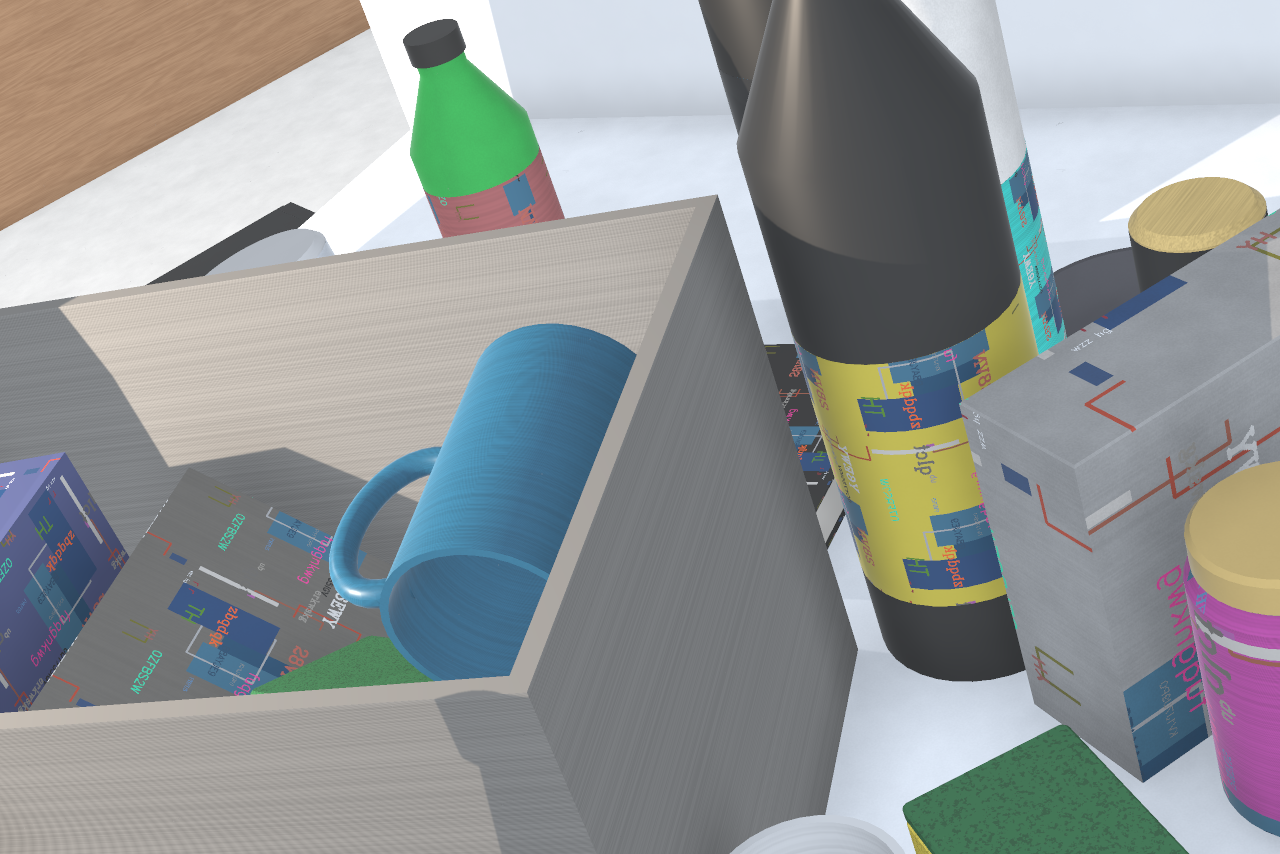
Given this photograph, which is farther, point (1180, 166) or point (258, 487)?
point (1180, 166)

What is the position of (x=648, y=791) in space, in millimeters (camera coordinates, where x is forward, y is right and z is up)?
(582, 2, -107)

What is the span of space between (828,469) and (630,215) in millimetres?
224

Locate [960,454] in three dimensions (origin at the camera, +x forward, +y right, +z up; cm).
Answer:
(72.9, 11.8, -1.0)

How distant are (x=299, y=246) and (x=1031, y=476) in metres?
0.516

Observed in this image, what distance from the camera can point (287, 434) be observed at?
32.17 inches

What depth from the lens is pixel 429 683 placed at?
0.524m

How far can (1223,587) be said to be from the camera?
62.4cm

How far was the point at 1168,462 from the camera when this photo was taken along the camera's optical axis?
66.4cm

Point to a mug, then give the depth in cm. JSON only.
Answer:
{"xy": [488, 502], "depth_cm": 63.4}

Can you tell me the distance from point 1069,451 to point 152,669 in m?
0.338

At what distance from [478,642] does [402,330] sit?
5.84 inches

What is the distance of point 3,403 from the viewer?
0.843 meters

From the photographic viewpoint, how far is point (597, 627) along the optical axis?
0.559 metres

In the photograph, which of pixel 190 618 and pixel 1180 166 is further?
pixel 1180 166

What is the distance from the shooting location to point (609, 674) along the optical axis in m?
0.564

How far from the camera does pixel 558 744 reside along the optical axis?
524mm

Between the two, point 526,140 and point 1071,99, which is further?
point 1071,99
